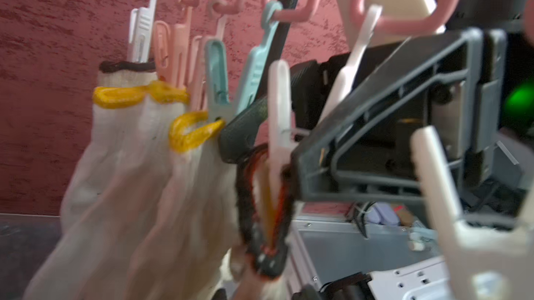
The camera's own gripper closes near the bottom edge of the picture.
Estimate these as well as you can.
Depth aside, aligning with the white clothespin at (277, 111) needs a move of 0.4cm right and 6.2cm up.
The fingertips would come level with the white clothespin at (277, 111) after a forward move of 2.5cm.
